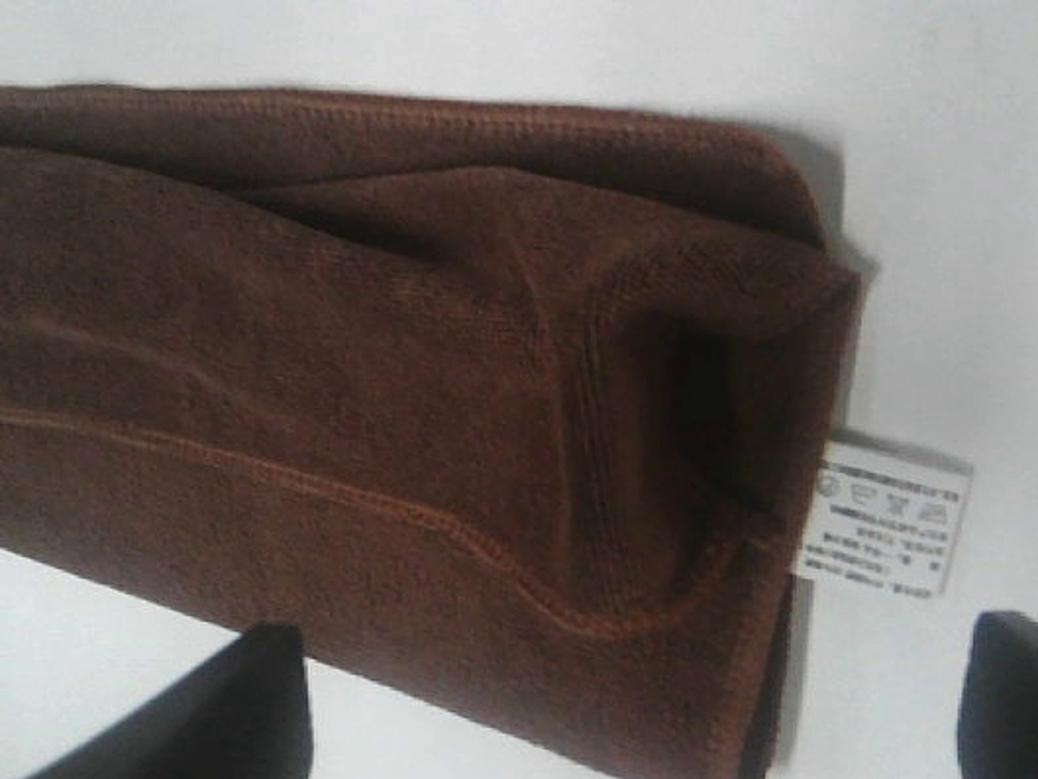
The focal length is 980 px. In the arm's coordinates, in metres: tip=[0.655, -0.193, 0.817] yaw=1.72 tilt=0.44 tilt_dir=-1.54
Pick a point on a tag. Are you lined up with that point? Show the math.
Tag: at (882, 515)
Spot straight below the gripper: (772, 510)
Gap right in the picture ≈ 0.018 m
Gap up in the picture ≈ 0.000 m
Picture right, in the arm's axes = (cos(yaw), sin(yaw)) = (cos(1.72), sin(1.72)) = (-0.149, 0.989)
Picture up, in the arm's axes = (-sin(yaw), cos(yaw)) = (-0.989, -0.149)
Move = gap right * picture right + gap up * picture up = 0.018 * (-0.149, 0.989) + 0.000 * (-0.989, -0.149) = (-0.003, 0.018) m
Target = tip + move = (0.655, -0.193) + (-0.003, 0.018) = (0.652, -0.175) m
Length of the move = sqrt((-0.003)^2 + 0.018^2) = 0.018 m
Lined up (within 0.02 m)? 0.018 < 0.02, so yes
